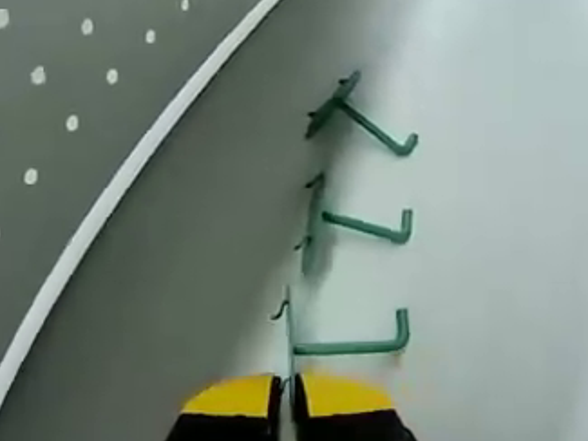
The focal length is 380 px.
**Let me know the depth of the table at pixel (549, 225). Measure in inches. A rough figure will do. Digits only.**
6

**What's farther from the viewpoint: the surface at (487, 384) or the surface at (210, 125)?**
surface at (210, 125)

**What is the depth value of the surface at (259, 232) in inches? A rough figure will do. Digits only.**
6

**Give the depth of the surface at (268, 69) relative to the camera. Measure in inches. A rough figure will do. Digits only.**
8

